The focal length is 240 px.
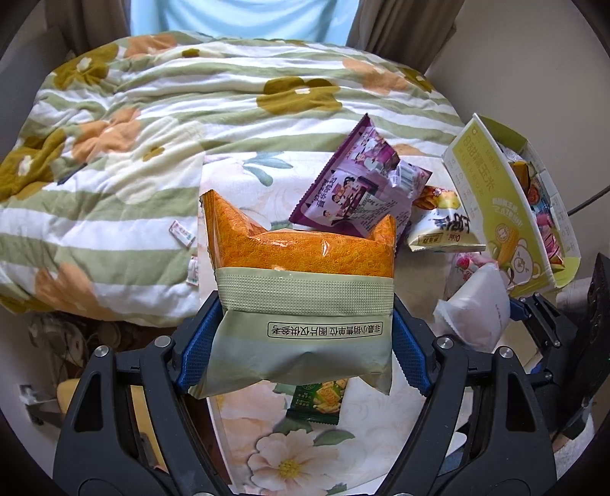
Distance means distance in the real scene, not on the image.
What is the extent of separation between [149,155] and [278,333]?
1.953 feet

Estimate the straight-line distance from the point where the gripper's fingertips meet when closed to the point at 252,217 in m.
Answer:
0.148

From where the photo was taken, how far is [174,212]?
0.440 metres

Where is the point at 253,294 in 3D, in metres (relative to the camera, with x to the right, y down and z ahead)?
(-0.019, 0.022, 0.082)

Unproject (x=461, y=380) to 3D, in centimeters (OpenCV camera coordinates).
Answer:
(4.8, 4.5, 5.0)

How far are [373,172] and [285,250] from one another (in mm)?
159

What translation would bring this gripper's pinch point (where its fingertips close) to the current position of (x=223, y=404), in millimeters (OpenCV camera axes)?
(-76, 125, 35)

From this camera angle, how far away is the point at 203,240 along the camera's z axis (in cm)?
22.9

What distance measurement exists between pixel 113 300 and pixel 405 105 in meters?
1.138

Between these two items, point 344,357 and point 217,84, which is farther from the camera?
point 217,84

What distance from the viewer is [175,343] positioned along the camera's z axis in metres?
0.069

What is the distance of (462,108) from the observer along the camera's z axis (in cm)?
95.8

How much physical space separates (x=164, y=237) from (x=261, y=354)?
1.439ft

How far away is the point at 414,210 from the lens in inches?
9.72

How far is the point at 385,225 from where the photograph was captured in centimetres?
10.8

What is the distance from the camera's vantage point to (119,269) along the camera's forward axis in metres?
0.374

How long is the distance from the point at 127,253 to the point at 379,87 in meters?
0.992

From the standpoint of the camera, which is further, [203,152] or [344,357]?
[203,152]

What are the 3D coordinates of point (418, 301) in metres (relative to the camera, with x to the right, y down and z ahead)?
(0.138, 0.083, 0.254)

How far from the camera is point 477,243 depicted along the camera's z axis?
22.3 cm

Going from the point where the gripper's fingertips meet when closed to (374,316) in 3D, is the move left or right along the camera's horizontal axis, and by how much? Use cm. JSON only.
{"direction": "right", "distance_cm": 2.7}

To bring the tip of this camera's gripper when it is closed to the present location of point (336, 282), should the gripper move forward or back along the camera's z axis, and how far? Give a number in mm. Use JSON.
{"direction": "back", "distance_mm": 46}

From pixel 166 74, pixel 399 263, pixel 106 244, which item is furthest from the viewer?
pixel 166 74

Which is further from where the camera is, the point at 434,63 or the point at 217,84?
the point at 434,63

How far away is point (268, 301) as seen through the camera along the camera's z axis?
8.1cm

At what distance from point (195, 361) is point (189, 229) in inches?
16.46

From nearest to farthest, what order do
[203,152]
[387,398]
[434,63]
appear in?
[387,398] → [203,152] → [434,63]
